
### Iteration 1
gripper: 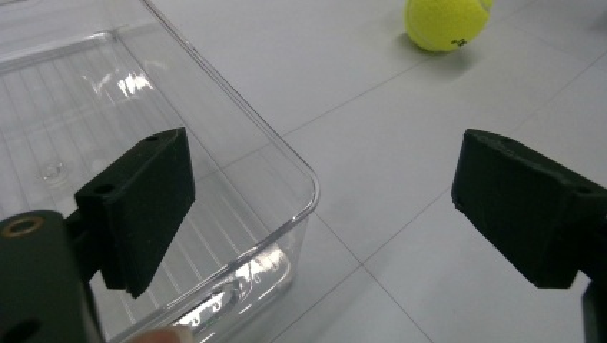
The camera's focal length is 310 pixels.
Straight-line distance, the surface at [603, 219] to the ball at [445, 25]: 22 cm.
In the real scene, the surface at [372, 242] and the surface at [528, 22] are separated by 34 cm, point to point.

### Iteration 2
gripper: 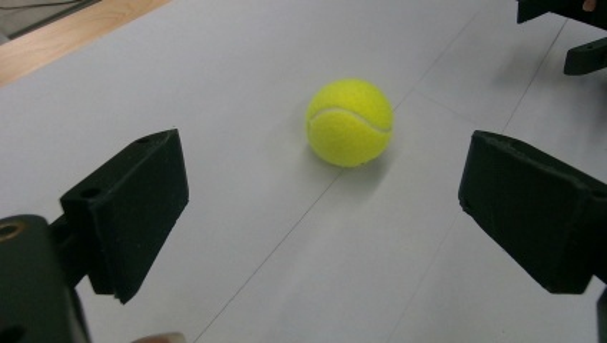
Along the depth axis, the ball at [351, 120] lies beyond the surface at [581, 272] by 14 cm.

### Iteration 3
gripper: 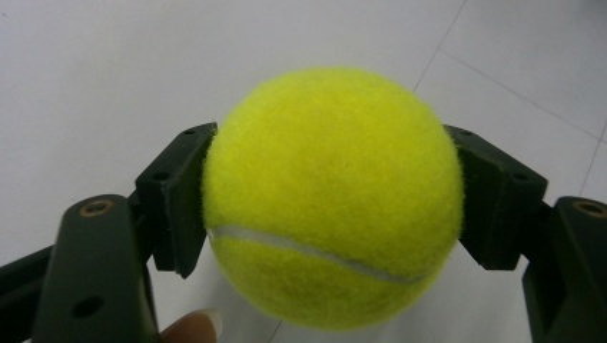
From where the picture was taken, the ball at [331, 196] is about 7 cm away.
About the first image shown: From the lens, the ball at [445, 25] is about 24 cm away.
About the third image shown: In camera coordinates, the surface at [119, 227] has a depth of 7 cm.

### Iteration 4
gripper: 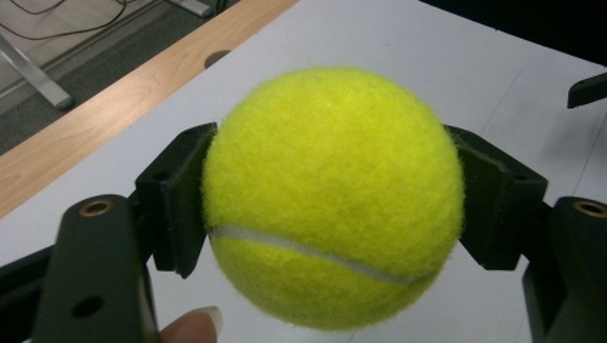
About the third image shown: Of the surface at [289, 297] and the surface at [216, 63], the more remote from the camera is the surface at [216, 63].
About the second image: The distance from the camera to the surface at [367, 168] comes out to 26 cm.
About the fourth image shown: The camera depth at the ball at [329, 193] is 6 cm.
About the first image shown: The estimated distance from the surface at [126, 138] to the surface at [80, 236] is 14 cm.
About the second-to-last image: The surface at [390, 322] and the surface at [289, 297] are 7 cm apart.
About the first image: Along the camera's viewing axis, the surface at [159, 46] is 24 cm out.
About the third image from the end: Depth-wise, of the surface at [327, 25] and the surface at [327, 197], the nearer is the surface at [327, 197].
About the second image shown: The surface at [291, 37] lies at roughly 35 cm from the camera.
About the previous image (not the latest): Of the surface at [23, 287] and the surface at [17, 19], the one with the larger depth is the surface at [17, 19].
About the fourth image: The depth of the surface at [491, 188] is 8 cm.
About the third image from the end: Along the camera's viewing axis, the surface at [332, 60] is 33 cm out.
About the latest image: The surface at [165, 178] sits 8 cm from the camera.
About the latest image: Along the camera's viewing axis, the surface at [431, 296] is 24 cm out.
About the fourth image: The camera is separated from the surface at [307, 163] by 7 cm.
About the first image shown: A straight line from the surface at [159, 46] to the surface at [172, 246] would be 17 cm long.
